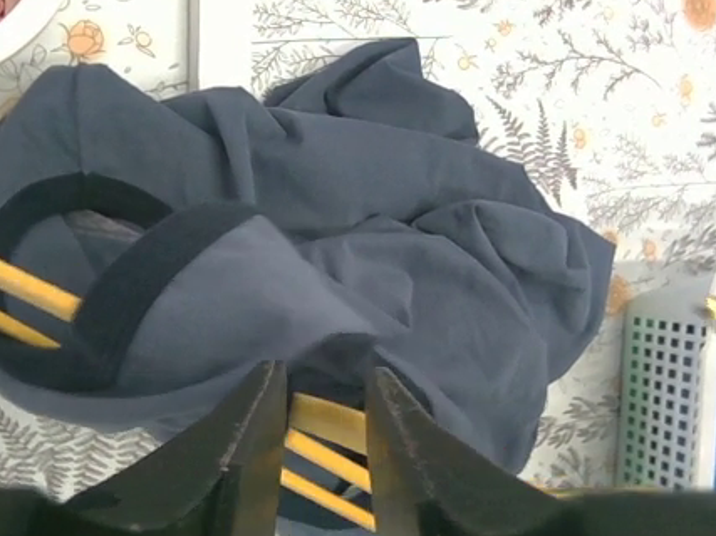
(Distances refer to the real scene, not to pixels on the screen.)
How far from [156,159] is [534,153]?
26.7 centimetres

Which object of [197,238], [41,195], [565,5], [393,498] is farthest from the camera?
[565,5]

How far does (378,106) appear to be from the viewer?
38.7 centimetres

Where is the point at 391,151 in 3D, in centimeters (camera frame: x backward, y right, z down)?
(-36.4, 1.8, -6.3)

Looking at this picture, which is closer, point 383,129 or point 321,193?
point 321,193

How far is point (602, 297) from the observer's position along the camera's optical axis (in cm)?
42.6

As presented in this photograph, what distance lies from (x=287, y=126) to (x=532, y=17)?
223mm

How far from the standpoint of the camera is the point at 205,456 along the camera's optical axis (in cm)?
8.8

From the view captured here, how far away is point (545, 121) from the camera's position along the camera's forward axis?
0.47 meters

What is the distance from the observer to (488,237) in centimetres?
36.8

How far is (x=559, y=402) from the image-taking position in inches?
18.92

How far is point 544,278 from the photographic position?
389 mm

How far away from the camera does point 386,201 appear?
0.36 metres

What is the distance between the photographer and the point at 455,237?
365mm

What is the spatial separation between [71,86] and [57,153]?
0.03 meters

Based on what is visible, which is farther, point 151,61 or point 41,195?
point 151,61

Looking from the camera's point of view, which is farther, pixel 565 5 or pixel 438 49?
pixel 565 5

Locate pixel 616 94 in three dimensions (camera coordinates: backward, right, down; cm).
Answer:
(-49.7, 19.0, -12.7)

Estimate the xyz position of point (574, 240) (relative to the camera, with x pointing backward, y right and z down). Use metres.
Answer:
(-0.400, 0.129, -0.016)

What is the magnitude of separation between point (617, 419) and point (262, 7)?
388mm

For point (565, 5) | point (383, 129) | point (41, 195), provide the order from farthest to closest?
point (565, 5), point (383, 129), point (41, 195)

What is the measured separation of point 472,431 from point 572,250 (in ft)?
0.41

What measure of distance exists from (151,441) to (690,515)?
35.6cm
